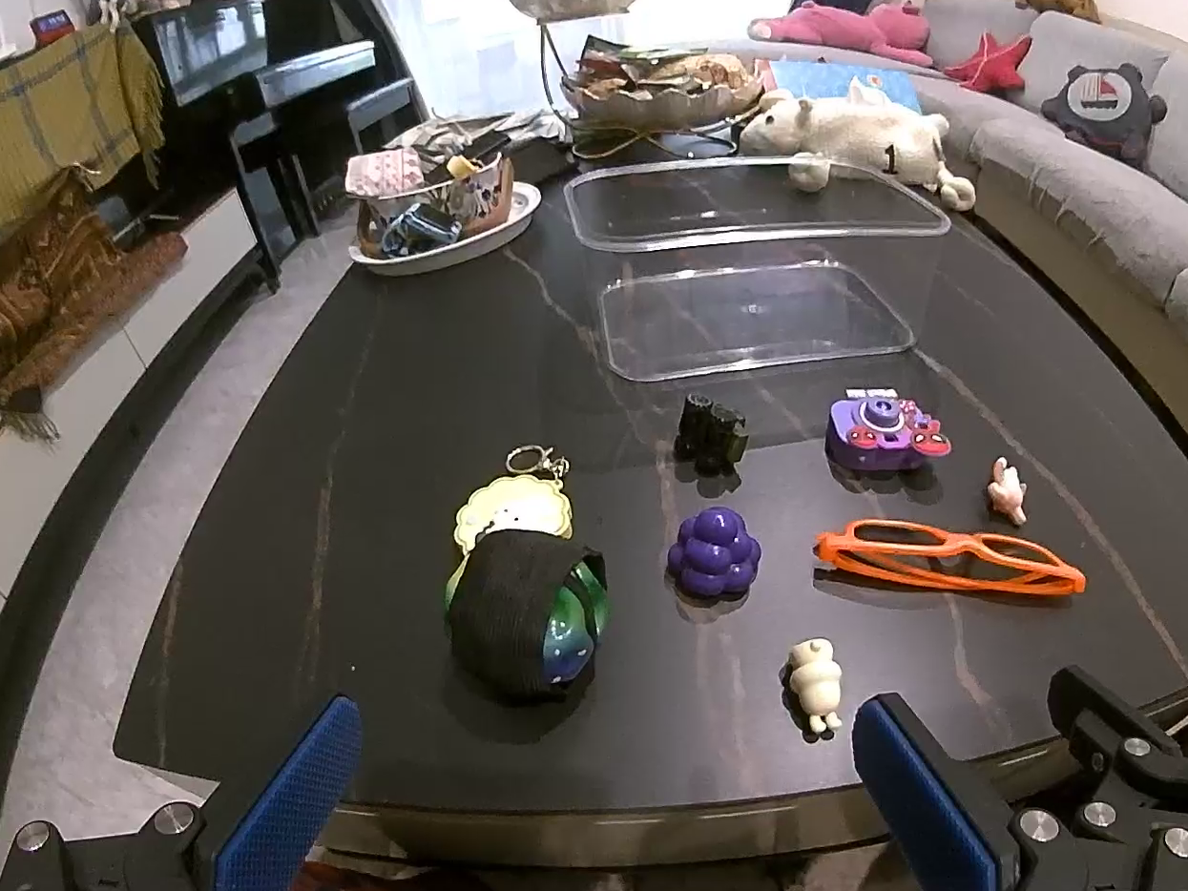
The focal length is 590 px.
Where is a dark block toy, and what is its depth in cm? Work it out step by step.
Pixel: (710, 431)
Edge pixels: (703, 475), (720, 402)
Apparent size = √((720 − 703)² + (475 − 402)²) = 75 px
Physical size ≈ 3.9 cm
Distance from the camera = focal length × physical size / apparent size = 590 × 3.9 / 75 = 30.7 cm
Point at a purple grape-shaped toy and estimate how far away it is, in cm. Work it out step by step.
Pixel: (713, 550)
Edge pixels: (667, 553), (760, 553)
Apparent size = 760 − 667 = 93 px
Physical size ≈ 4.0 cm
Distance from the camera = focal length × physical size / apparent size = 590 × 4.0 / 93 = 25.4 cm
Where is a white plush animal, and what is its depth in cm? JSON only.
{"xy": [861, 135], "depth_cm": 54.2}
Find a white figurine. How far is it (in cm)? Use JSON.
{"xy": [815, 679], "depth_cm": 20.5}
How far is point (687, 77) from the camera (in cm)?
57.1
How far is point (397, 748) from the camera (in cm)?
22.2
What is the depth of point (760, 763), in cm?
20.3
